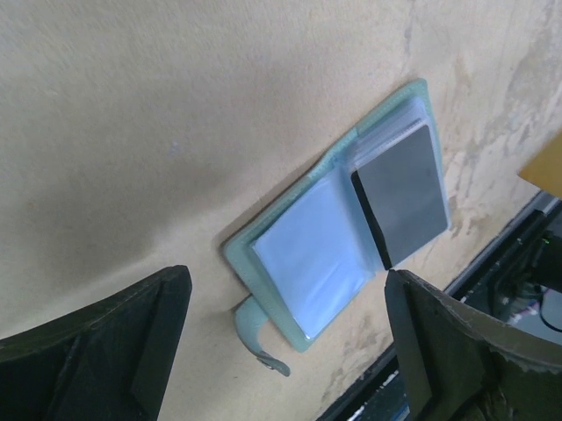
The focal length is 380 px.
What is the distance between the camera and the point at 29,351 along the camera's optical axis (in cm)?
7.1

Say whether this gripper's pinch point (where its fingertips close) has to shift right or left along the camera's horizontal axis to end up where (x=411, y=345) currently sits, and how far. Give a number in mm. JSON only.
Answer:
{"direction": "right", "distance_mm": 38}

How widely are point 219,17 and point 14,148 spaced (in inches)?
3.42

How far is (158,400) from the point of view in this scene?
120 mm

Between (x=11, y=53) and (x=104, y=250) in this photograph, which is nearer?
(x=11, y=53)

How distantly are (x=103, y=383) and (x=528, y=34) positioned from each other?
1.206 feet

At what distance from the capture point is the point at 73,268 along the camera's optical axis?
0.15 metres

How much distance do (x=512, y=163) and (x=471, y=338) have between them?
33.8cm

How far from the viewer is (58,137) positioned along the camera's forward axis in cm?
13.4

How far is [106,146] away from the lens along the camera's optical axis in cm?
14.3

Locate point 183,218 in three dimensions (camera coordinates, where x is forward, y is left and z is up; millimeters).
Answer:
(170, 43, -4)

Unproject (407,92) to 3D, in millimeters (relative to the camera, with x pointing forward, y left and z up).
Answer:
(223, -77, 71)

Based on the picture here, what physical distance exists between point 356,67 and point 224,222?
0.354 feet

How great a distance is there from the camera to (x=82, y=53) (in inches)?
5.12

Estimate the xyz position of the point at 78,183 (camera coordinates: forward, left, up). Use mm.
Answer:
(142, 73, 10)

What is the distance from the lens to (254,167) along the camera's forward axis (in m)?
0.18

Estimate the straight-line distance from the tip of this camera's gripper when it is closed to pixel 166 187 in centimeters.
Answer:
6.2

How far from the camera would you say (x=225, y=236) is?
18.6cm

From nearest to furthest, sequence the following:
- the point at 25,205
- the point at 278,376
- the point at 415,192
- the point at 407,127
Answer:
1. the point at 25,205
2. the point at 407,127
3. the point at 415,192
4. the point at 278,376

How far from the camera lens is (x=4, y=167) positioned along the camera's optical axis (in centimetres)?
12.8

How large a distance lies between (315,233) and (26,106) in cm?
13.9

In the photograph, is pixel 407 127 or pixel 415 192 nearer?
pixel 407 127

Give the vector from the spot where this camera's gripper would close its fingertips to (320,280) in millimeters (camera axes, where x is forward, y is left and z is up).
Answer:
(76, -21, -16)

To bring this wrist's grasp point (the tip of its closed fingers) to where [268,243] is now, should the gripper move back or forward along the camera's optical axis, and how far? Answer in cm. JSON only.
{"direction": "forward", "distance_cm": 4.1}

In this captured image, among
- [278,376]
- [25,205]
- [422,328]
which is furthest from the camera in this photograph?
[278,376]

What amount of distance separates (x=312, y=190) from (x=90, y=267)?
10.6cm
